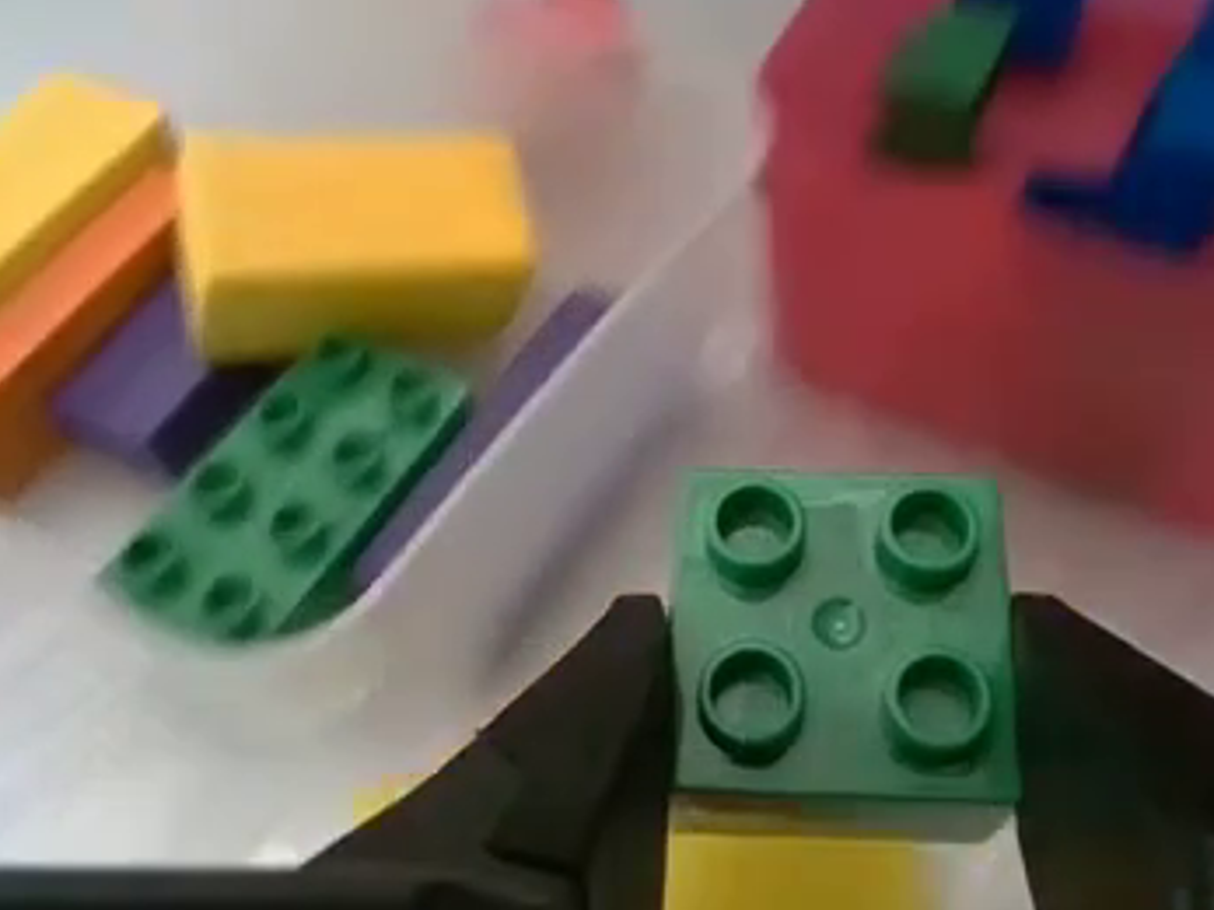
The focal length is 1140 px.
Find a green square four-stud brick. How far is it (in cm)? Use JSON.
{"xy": [841, 572], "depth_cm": 10.3}
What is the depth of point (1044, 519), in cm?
22.3
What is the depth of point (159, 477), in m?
0.211
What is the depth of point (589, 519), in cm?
21.5
